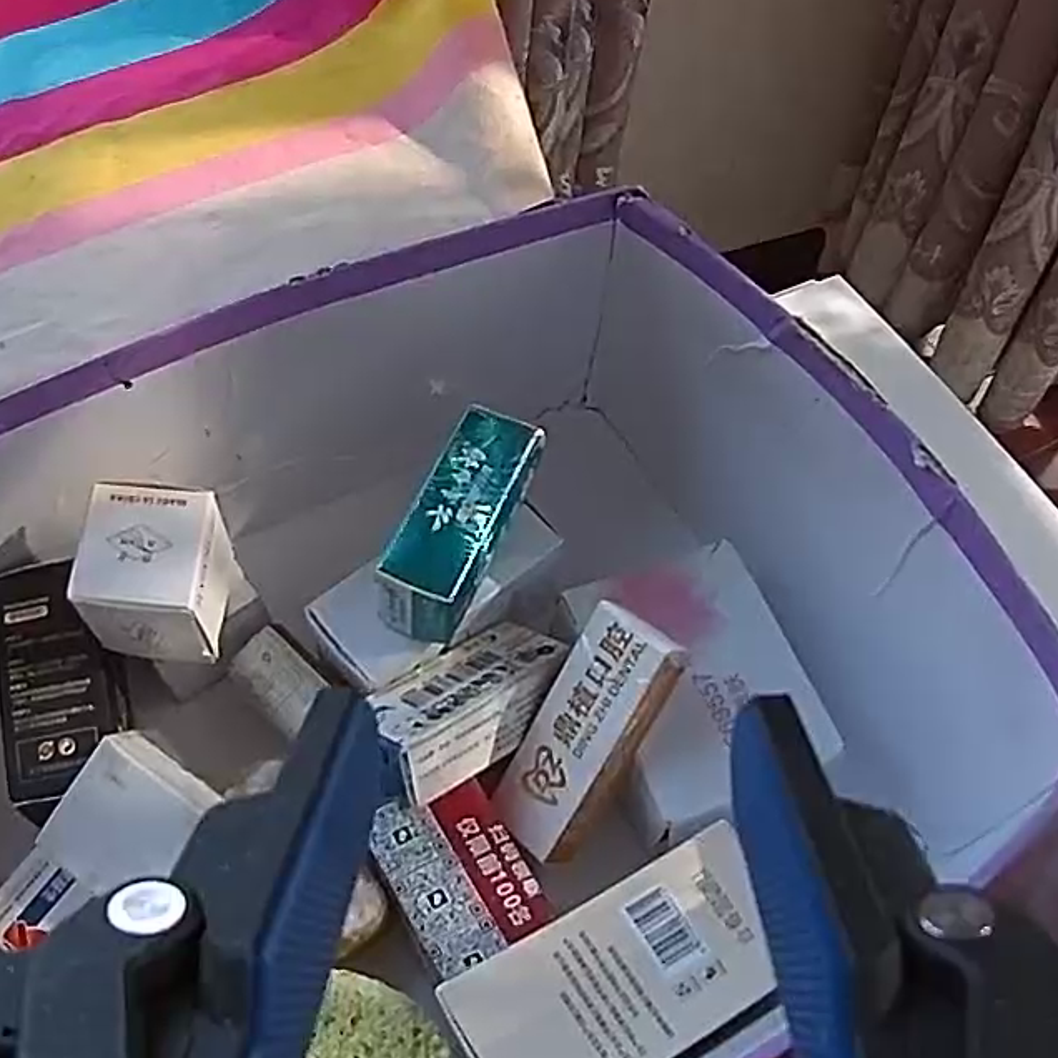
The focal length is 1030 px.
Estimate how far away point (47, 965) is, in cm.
6.6
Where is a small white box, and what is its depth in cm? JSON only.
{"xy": [148, 573], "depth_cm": 27.8}
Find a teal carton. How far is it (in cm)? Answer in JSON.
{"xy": [436, 558], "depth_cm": 29.6}
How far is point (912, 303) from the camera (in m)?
1.011
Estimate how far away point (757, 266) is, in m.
1.151
